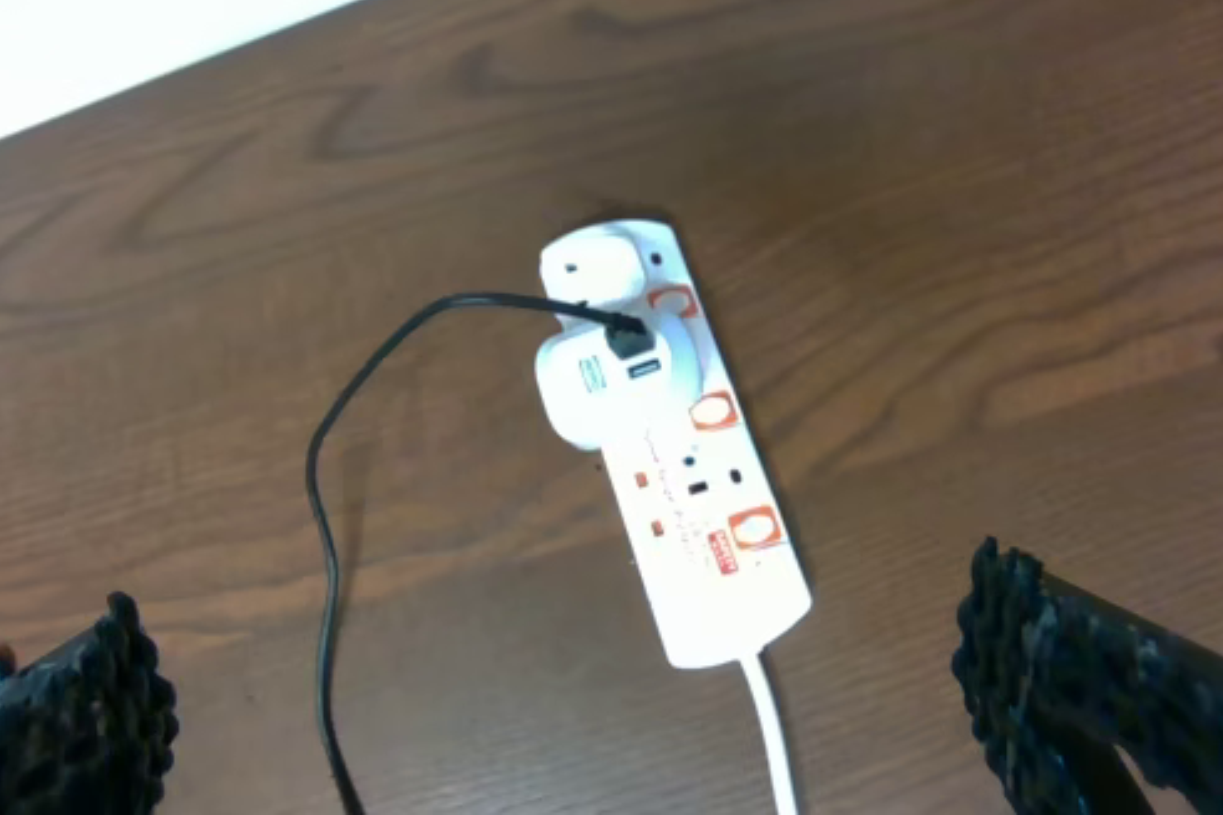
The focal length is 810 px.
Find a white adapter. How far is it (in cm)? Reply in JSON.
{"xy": [637, 393], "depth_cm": 33.6}
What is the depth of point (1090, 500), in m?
0.343
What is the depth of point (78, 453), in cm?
45.1
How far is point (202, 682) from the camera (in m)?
0.401
